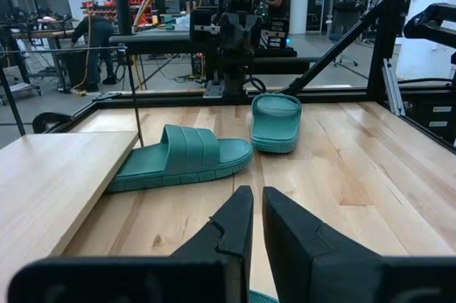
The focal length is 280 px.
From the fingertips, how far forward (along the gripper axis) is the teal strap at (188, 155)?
22 centimeters

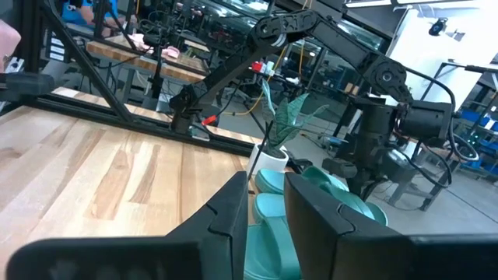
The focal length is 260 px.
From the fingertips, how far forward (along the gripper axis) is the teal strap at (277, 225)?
19 centimeters

